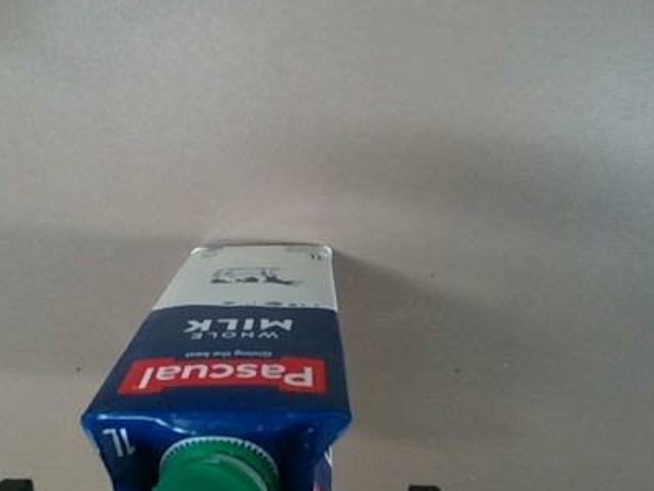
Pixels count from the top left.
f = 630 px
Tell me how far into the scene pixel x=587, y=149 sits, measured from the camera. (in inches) 13.3
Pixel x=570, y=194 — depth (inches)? 13.5
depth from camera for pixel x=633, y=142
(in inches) 13.3
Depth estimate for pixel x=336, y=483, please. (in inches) 14.8
